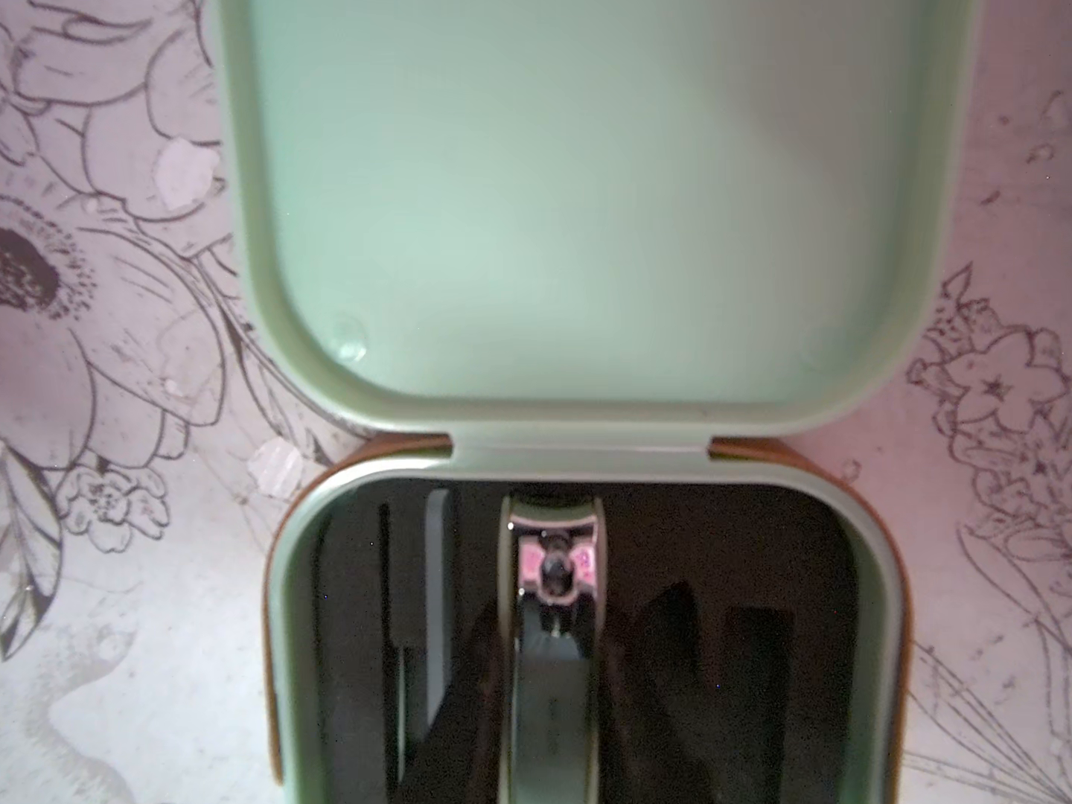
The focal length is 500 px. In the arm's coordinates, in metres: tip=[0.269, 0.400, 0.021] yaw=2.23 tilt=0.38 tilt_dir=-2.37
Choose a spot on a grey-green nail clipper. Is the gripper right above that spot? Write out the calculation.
Grey-green nail clipper: at (552, 728)
Spot straight below the gripper: (555, 610)
Error right in the image ≈ 0.001 m
Error up in the image ≈ 0.006 m (measured parallel to the ground, though from here the point appears below the landing spot)
Image right, in the arm's axes = (cos(yaw), sin(yaw)) = (cos(2.23), sin(2.23)) = (-0.612, 0.790)
Image up, in the arm's axes = (-sin(yaw), cos(yaw)) = (-0.790, -0.612)
Move = error right * image right + error up * image up = 0.001 * (-0.612, 0.790) + 0.006 * (-0.790, -0.612) = (-0.005, -0.003) m
New position = tip + move = (0.269, 0.400) + (-0.005, -0.003) = (0.264, 0.397) m
Distance to move = sqrt((-0.005)^2 + (-0.003)^2) = 0.006 m
Lined up (within 0.02 m)? 0.006 < 0.02, so yes
